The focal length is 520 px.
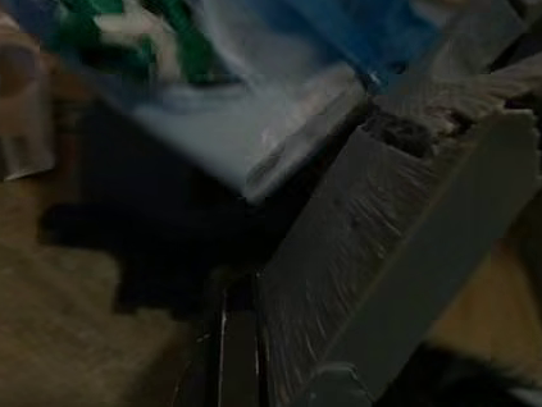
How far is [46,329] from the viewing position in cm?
17.2

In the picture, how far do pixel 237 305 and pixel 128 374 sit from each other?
0.10 meters

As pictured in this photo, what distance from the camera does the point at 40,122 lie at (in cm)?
21.5

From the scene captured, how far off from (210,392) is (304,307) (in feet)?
0.05

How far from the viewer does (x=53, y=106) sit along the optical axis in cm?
24.7

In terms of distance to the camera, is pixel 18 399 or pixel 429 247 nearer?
pixel 429 247

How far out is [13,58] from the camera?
239mm

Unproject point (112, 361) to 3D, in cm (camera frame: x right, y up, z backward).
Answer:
(-5.2, -5.2, -16.8)

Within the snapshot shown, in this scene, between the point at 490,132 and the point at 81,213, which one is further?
the point at 81,213

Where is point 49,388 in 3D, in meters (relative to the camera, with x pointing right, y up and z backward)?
(-0.070, -0.058, -0.158)

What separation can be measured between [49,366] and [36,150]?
92 mm

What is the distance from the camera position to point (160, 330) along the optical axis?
0.18m

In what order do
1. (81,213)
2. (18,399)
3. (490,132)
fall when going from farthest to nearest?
1. (81,213)
2. (18,399)
3. (490,132)

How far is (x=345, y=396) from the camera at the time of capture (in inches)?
2.37

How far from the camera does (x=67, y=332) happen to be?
0.17 meters

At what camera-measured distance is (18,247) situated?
194 mm

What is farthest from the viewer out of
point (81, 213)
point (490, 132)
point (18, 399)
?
point (81, 213)

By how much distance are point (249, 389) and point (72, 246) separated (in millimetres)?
149

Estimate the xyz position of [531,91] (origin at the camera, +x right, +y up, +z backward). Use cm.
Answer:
(2.8, 1.2, -5.7)

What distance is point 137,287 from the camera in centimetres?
18.8

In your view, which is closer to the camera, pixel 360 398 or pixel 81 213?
pixel 360 398

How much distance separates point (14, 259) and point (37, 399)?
0.06 meters
